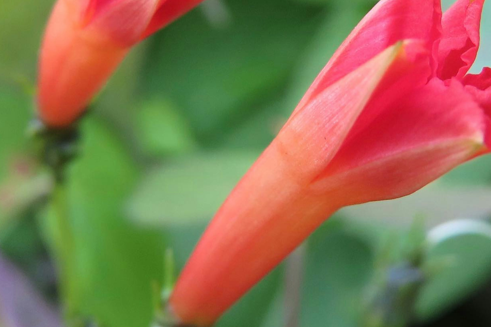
the green stem at column 64, row 247 z-depth: 12 centimetres.
line length the green stem at column 64, row 247 to the narrow flower tube at column 365, row 137: 5 centimetres.
direct distance the spot at pixel column 467, row 274–the spot at pixel column 446, row 147: 9 centimetres.
the pink petal at column 410, row 144 depth estimate: 8 centimetres.
the narrow flower tube at column 365, row 137 z-depth: 8 centimetres.
camera range to the spot at pixel column 467, row 274: 16 centimetres.
point-to-point distance the pink petal at column 410, row 144–the spot at pixel column 353, row 242: 10 centimetres.
